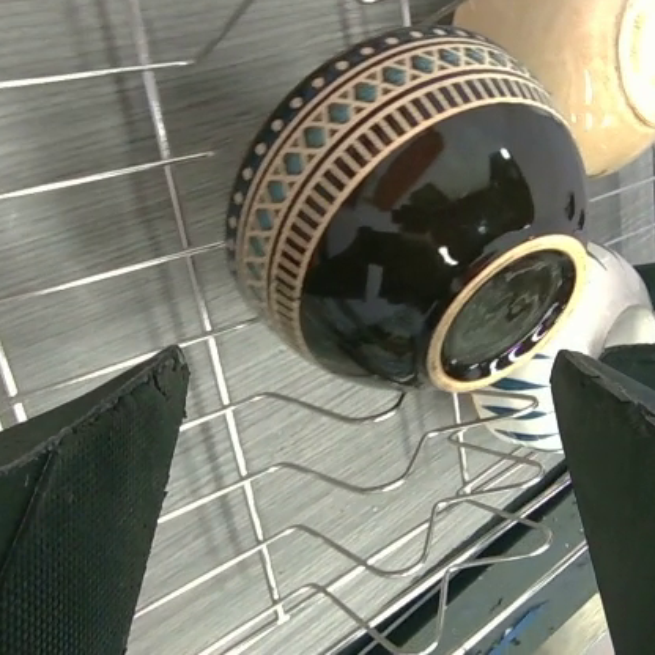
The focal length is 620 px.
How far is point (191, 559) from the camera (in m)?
0.253
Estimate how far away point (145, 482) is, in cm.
11.8
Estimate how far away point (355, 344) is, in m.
0.157
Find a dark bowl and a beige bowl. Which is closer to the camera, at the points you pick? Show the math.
Dark bowl: at (407, 214), depth ≈ 14.3 cm
Beige bowl: at (581, 8), depth ≈ 22.1 cm
Depths: 14.3 < 22.1
Answer: dark bowl
